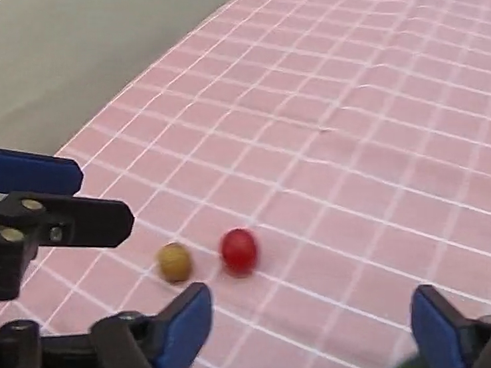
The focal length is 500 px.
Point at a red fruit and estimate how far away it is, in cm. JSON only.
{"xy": [237, 245], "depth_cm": 34.1}
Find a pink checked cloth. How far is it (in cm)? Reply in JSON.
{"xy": [447, 104], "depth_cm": 46.6}
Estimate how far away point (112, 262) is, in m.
0.36
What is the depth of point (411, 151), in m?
0.42
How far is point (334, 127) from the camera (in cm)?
45.2
